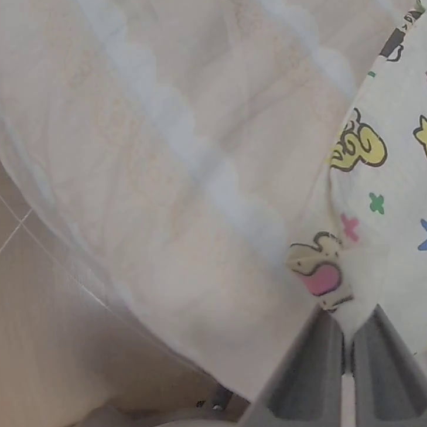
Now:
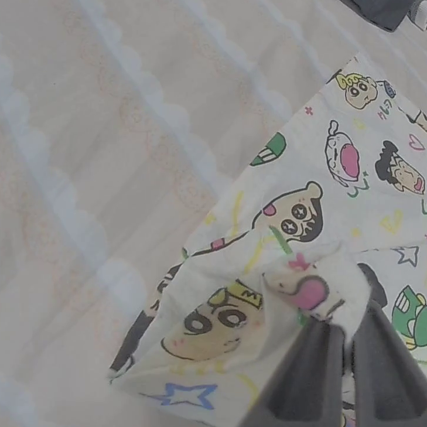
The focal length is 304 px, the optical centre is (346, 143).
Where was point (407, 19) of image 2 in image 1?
out of view
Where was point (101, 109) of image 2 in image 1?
out of view
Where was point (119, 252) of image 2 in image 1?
[328, 44]
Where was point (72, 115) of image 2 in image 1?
out of view
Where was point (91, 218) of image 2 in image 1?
[299, 16]
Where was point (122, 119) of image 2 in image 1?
out of view
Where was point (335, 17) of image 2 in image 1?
out of view
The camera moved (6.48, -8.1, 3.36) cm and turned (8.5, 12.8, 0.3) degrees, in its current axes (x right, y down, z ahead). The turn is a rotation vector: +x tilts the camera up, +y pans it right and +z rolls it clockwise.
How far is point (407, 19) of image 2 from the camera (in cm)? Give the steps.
Match in image 1: out of view, so can't triangulate
Estimated depth ~ 51.6 cm
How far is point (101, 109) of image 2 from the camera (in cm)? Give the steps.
Match in image 1: out of view, so can't triangulate
Estimated depth ~ 14.6 cm
